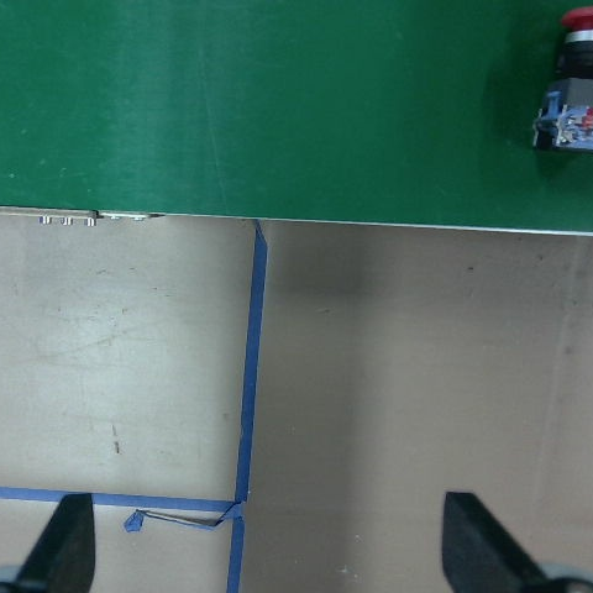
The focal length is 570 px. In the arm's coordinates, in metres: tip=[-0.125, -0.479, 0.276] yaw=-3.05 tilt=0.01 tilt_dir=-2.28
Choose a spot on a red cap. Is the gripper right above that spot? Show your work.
Red cap: pixel (589, 17)
Going straight down, the gripper lands at: (245, 334)
Offset right in the picture: about 0.192 m
Offset up in the picture: about 0.191 m
Picture right, in the arm's axes = (cos(yaw), sin(yaw)) = (cos(-3.05), sin(-3.05)) = (-0.996, -0.091)
Picture up, in the arm's axes = (-sin(yaw), cos(yaw)) = (0.091, -0.996)
Move = offset right * picture right + offset up * picture up = 0.192 * (-0.996, -0.091) + 0.191 * (0.091, -0.996) = (-0.174, -0.208) m
Goal = tip + move = (-0.125, -0.479) + (-0.174, -0.208) = (-0.299, -0.687) m
Length of the move = sqrt((-0.174)^2 + (-0.208)^2) = 0.271 m
Lined up (within 0.02 m)? 0.271 >= 0.02, so no
